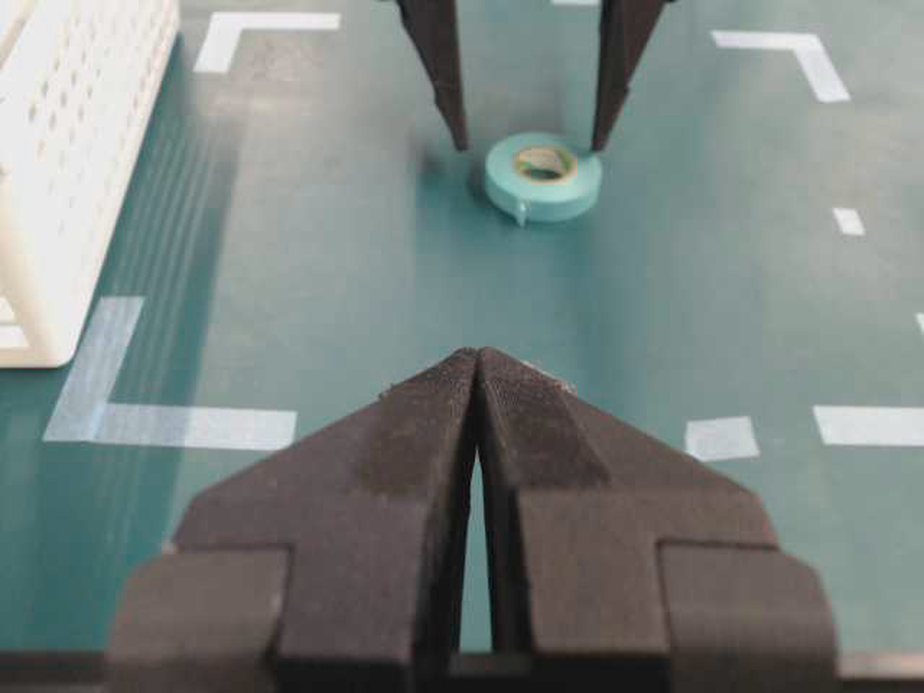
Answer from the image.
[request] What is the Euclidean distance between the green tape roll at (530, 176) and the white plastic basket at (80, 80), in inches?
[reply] Close to 8 inches.
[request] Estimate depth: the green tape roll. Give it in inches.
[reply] That's 16 inches.
